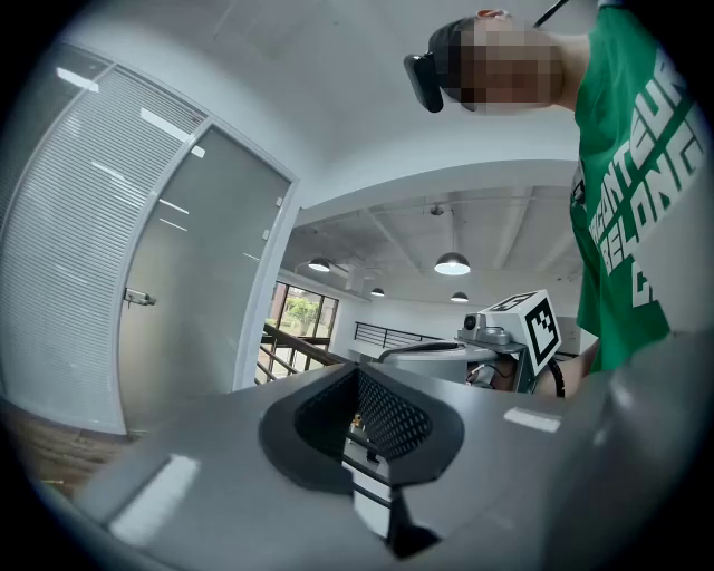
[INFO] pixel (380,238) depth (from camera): 176.0 in
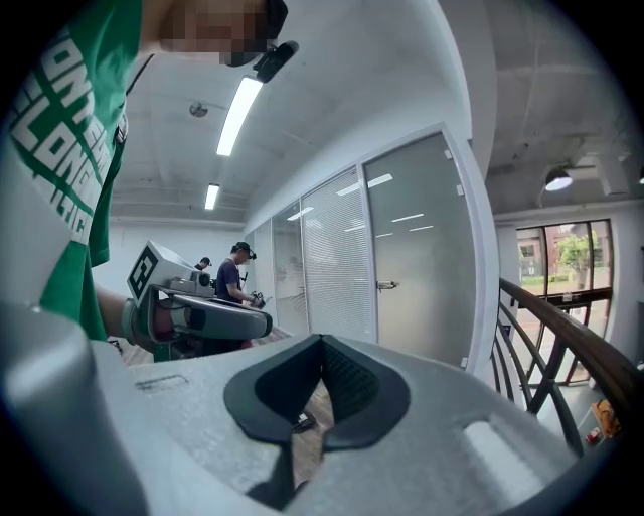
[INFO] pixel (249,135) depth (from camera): 81.2 in
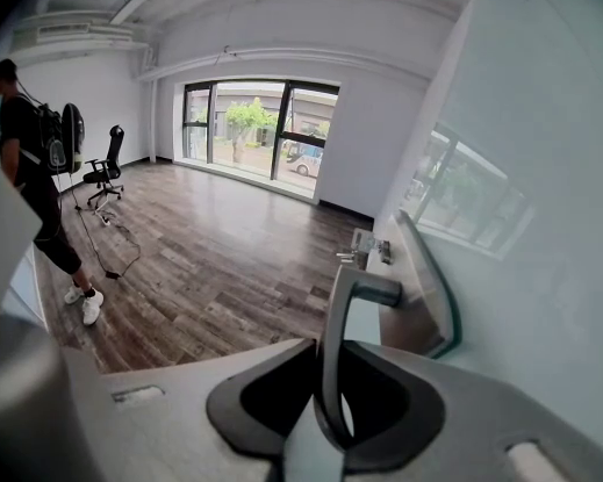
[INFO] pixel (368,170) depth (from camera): 90.2 in
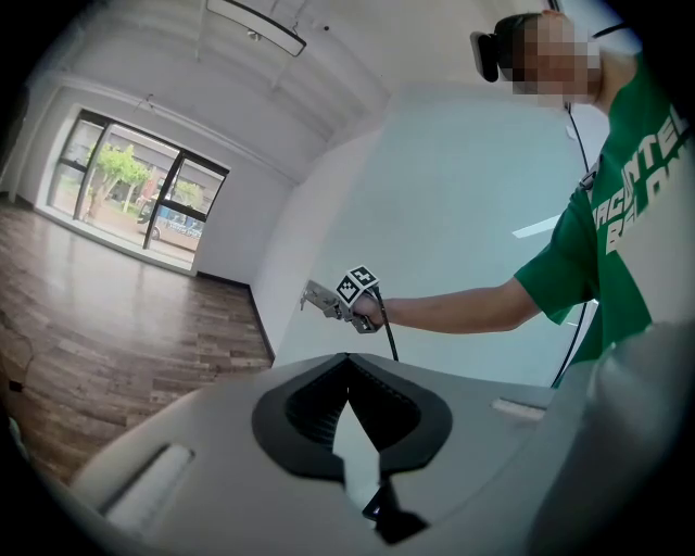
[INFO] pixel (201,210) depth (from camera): 83.1 in
